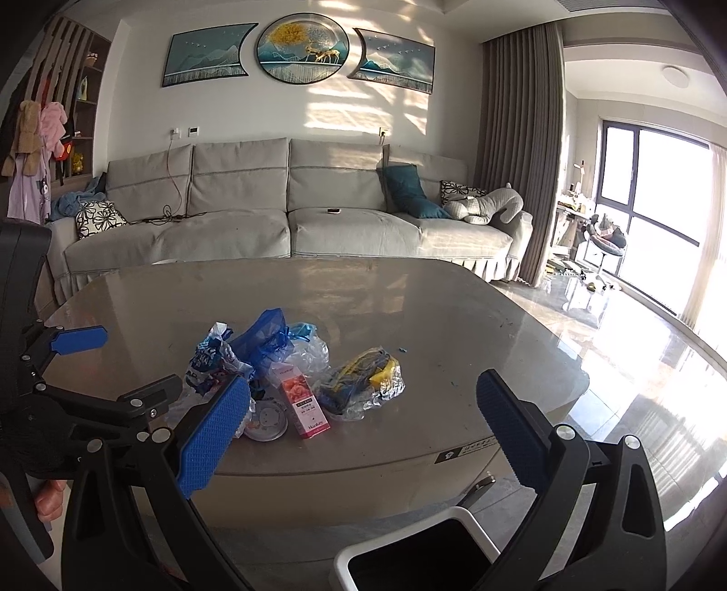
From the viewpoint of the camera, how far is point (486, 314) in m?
0.611

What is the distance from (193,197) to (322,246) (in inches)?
42.30

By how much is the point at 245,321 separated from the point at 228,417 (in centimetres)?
44.1

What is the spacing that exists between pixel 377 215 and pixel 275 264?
97.9 cm

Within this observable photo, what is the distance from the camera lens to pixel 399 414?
1.098ft

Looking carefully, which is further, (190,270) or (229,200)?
(229,200)

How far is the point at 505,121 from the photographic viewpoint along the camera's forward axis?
1882mm

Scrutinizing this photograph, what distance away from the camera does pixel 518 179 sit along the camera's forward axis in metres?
1.921

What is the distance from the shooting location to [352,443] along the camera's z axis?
288mm

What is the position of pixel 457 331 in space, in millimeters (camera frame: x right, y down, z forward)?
(185, 64, 531)

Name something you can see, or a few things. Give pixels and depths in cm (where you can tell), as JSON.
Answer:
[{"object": "sofa", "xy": [291, 227], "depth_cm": 143.4}, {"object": "round lid", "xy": [266, 421], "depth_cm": 30.1}, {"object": "white bin", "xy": [417, 550]}, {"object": "table", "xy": [454, 318], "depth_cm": 57.7}, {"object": "clear wrapper", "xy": [364, 382]}, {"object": "pink carton", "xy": [305, 405], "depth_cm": 28.1}]

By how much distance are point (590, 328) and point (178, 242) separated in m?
2.599

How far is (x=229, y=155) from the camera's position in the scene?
5.360 ft

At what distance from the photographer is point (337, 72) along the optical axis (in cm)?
172.1

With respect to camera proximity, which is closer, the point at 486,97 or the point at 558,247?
the point at 486,97

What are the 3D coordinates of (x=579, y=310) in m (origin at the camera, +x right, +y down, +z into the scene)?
(1.702, 0.092, 1.721)

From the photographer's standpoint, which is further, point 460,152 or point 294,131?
point 460,152

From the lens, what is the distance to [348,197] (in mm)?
1905
